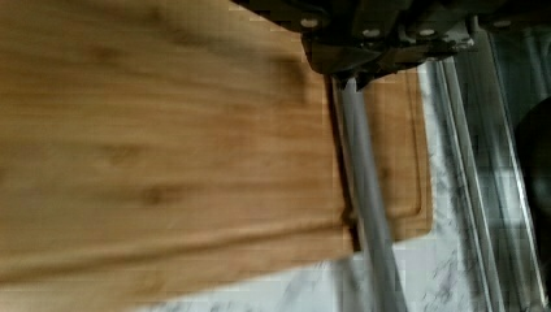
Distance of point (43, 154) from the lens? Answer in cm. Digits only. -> 12.8
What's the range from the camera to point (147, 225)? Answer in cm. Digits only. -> 14.6
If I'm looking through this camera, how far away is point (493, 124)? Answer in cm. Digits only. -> 34.6
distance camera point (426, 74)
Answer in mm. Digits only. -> 372
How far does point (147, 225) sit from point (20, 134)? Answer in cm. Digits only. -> 5.0
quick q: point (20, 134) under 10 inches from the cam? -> Yes.
